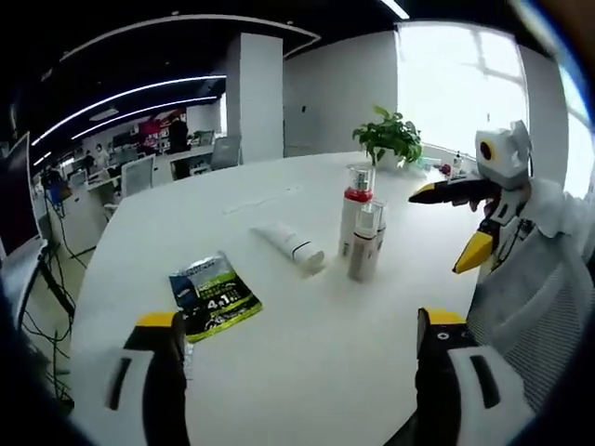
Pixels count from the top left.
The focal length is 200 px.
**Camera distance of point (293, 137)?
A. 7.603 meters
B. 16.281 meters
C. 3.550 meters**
C.

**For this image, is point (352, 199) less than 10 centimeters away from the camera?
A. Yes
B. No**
B.

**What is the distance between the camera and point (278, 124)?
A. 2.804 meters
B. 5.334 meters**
A.

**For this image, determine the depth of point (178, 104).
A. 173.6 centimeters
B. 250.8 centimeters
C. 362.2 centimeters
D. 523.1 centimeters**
C.

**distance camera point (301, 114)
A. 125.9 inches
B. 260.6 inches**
A.

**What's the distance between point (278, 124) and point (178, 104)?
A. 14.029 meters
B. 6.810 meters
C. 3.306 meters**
C.

